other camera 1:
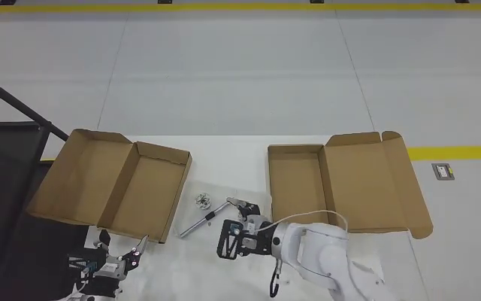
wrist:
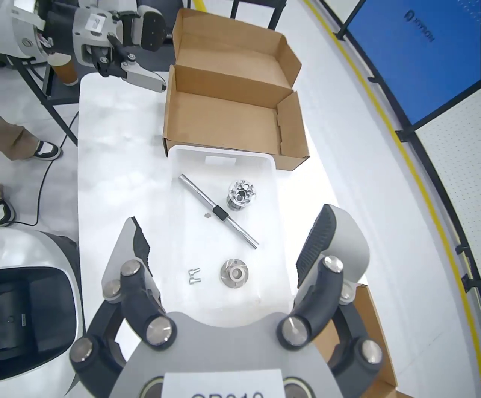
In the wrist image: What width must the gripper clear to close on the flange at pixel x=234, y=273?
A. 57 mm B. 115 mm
A
